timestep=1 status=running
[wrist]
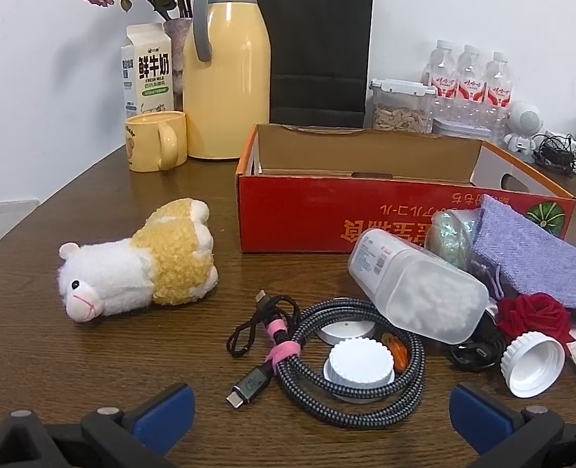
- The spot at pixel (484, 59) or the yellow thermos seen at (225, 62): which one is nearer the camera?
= yellow thermos seen at (225, 62)
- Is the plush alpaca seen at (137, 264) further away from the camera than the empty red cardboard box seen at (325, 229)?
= No.
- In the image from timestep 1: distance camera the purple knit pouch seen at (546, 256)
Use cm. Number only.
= 27.5
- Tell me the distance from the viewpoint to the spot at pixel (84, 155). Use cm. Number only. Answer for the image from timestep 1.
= 87.5
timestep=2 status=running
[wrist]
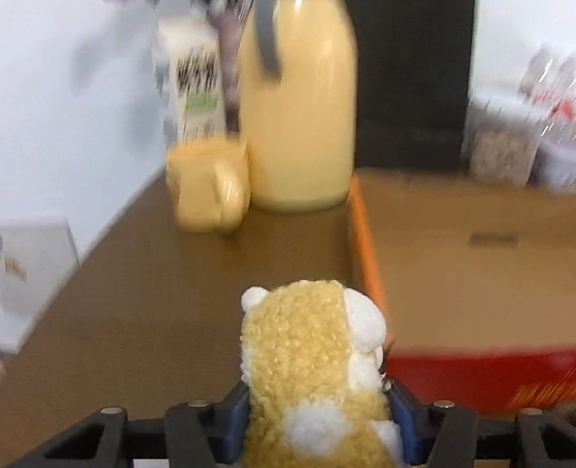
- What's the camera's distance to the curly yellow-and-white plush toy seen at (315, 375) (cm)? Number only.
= 11.8
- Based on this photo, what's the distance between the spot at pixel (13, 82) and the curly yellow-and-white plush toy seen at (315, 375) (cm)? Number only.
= 91.6
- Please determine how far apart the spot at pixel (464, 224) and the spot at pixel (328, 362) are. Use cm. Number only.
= 32.6
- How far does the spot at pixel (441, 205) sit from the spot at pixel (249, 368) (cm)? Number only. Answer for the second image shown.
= 31.3
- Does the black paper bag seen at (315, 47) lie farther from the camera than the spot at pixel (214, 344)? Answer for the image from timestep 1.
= Yes.
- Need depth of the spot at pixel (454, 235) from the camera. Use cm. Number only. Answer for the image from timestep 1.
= 29.3
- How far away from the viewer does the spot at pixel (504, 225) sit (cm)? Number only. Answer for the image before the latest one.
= 27.9
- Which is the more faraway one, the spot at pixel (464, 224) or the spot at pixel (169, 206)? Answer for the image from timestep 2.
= spot at pixel (169, 206)
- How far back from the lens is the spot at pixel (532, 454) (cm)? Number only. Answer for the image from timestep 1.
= 6.3
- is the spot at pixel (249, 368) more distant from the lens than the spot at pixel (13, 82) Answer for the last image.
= No.
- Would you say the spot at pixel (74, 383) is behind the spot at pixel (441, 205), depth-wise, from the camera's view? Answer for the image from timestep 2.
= No.
